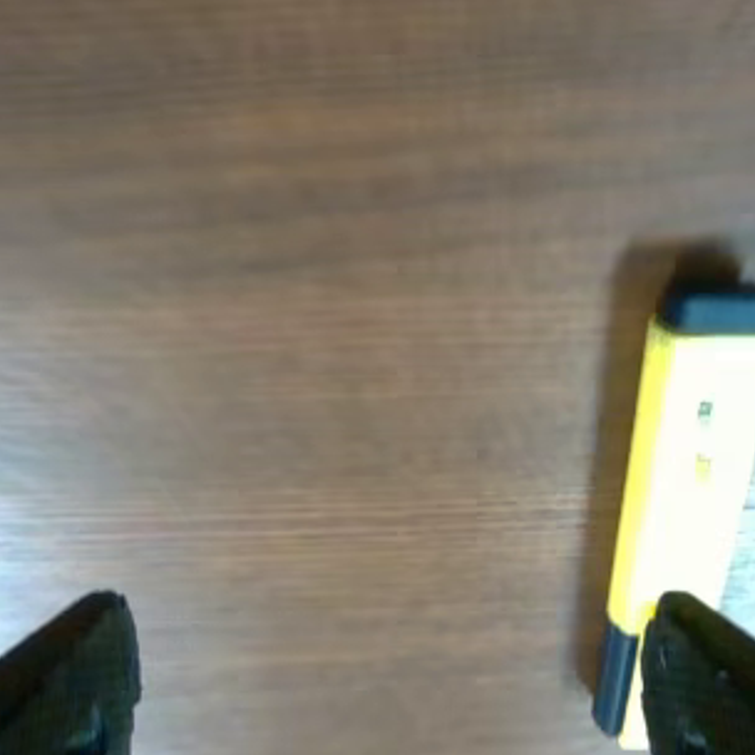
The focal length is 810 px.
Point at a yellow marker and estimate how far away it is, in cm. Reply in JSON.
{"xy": [714, 339], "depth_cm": 15.8}
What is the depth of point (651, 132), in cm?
15.5
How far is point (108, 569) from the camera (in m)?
0.19
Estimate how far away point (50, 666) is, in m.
0.07
